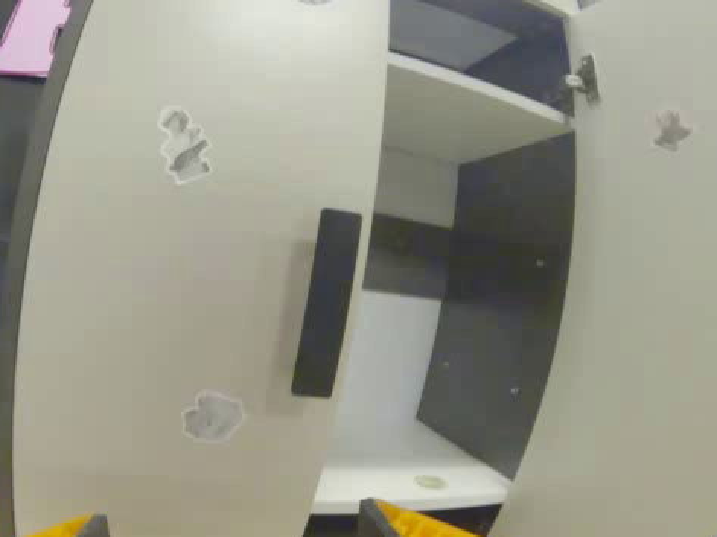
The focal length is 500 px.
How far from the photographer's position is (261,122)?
37.1 cm

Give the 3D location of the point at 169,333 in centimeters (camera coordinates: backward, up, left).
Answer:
(-34.6, -5.8, 14.2)

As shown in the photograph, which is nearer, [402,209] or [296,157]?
[296,157]

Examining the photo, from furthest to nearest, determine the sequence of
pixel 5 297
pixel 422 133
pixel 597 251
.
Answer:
pixel 422 133 > pixel 597 251 > pixel 5 297

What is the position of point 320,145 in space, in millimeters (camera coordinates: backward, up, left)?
(-389, 115, 28)

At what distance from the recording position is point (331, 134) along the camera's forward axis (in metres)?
0.393

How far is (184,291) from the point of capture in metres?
0.350

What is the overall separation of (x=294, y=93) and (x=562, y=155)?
0.342m

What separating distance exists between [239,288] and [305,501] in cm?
22.7

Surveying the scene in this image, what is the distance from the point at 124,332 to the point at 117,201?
115mm

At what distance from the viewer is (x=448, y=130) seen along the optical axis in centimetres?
61.6

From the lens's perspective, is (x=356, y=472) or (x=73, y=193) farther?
(x=356, y=472)

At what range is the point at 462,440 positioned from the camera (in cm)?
63.3

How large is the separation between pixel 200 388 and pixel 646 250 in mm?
422

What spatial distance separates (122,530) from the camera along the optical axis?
332 mm

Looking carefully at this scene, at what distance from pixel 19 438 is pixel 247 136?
0.342 meters

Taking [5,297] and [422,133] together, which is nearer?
[5,297]

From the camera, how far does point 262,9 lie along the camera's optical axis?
37.2 centimetres

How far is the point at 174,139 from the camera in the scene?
345mm

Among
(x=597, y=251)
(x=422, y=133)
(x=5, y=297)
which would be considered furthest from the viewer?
(x=422, y=133)

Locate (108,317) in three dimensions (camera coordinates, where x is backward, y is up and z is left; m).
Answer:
(-0.328, -0.043, 0.186)

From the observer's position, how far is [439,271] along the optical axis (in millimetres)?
770

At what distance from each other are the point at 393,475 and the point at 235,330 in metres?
0.285
